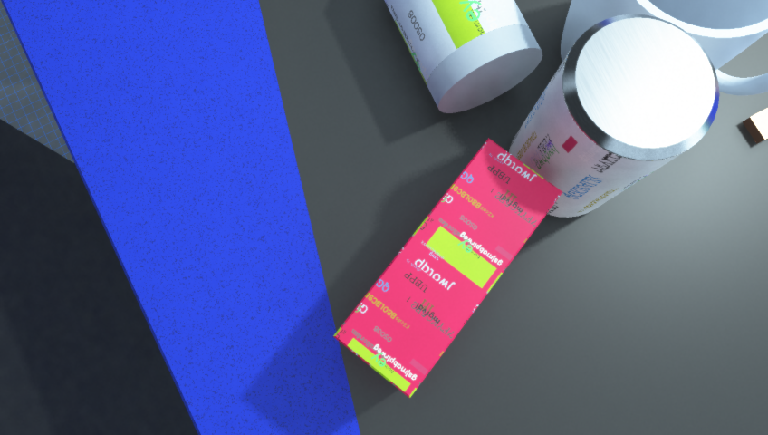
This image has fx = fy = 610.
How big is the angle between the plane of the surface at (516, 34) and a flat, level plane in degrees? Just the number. 27
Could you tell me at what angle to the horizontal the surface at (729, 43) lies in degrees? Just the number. 90
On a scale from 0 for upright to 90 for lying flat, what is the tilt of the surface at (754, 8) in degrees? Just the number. 2
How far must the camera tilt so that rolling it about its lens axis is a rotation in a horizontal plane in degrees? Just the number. 12
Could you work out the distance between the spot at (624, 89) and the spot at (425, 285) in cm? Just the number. 12.0
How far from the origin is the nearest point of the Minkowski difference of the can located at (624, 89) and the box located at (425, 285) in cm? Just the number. 1.0
